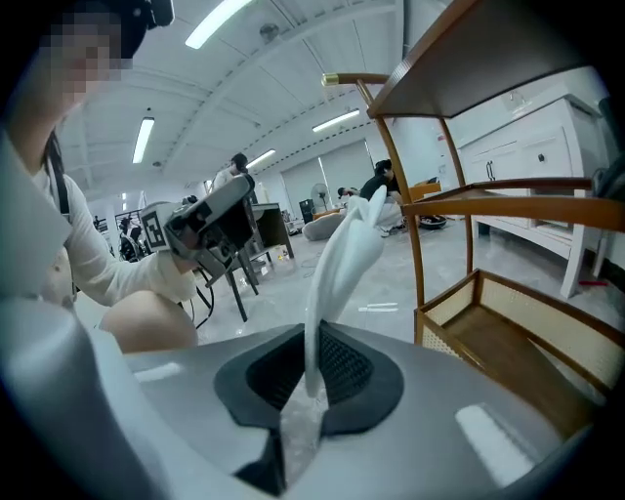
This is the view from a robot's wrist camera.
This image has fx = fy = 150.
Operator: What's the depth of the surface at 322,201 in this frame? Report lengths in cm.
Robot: 509.2 cm
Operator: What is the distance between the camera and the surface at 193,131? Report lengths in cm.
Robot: 208.7 cm
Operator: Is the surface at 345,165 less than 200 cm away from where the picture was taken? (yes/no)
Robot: No
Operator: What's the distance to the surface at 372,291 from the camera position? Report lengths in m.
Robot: 0.765 m
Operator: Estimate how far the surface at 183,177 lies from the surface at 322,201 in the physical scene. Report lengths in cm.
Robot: 485.5 cm
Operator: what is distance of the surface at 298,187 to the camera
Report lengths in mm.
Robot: 5509 mm
